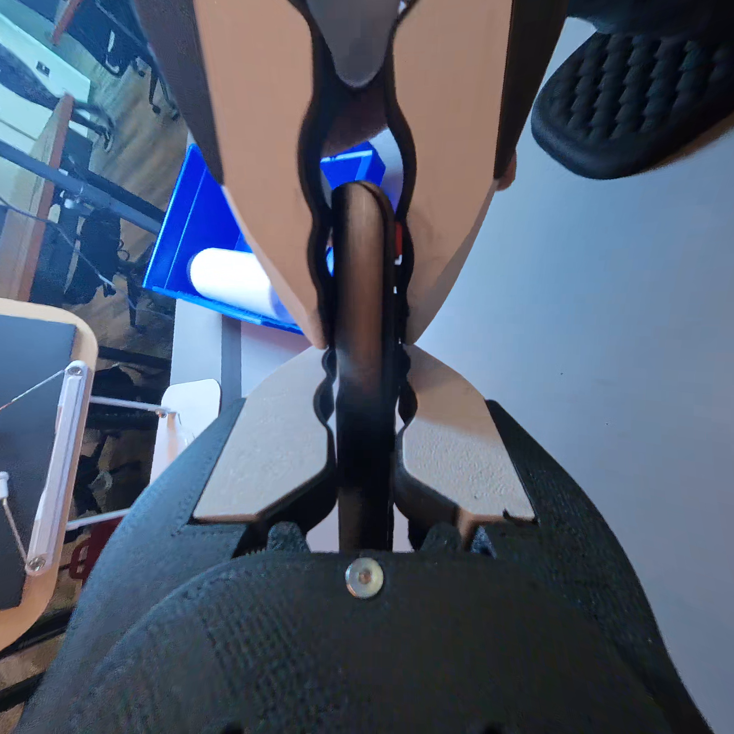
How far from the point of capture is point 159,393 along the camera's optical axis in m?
1.866

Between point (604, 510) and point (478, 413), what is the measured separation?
199mm

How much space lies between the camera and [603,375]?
0.740 ft

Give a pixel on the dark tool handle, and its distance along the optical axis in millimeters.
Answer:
[359, 278], 90 millimeters

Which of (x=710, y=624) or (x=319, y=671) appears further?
(x=710, y=624)

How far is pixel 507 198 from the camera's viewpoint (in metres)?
0.287

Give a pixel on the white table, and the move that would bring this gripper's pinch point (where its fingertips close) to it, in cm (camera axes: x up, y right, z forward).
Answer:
(595, 317), offset (2.8, 17.4, 9.0)

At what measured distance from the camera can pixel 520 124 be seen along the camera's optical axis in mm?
77

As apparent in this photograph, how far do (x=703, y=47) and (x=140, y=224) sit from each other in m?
0.770

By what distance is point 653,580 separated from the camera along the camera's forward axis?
193 mm

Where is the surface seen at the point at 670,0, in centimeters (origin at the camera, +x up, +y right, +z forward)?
(22.8, 18.9, 19.2)

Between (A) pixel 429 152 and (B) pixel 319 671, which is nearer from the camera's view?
(B) pixel 319 671

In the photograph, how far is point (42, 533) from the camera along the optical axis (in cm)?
30.1

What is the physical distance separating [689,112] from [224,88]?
30.8 cm

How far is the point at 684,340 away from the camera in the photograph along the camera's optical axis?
0.676 feet

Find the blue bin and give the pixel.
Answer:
(190, 222)

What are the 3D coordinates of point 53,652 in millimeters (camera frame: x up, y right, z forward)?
(-1918, -2103, 2067)

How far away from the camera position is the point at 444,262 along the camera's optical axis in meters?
0.092

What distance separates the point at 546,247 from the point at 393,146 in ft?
0.757

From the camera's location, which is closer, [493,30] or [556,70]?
[493,30]
